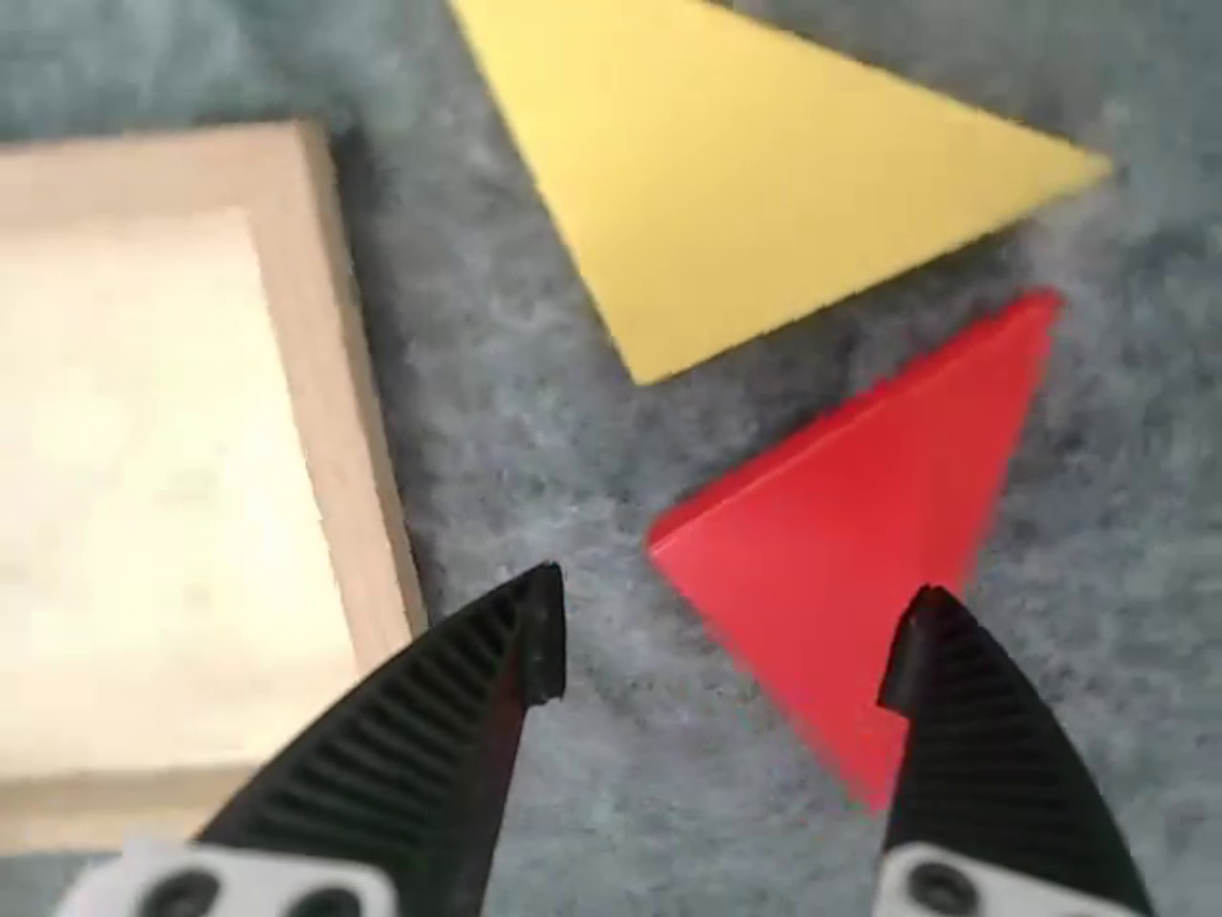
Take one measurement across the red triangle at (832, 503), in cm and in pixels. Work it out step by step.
True span ≈ 3.9 cm
Endpoints: (737, 469), (974, 554)
Apparent span = √((974 − 737)² + (554 − 469)²) = 252 px
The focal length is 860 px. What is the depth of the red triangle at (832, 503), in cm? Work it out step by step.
Depth = focal length × true span / apparent span = 860 × 3.9 / 252 = 13.3 cm
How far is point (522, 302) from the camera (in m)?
0.13
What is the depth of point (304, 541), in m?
0.14
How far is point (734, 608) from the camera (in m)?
0.14
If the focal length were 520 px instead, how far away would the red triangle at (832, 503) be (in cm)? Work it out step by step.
Depth = focal length × true span / apparent span = 520 × 3.9 / 252 = 8.0 cm
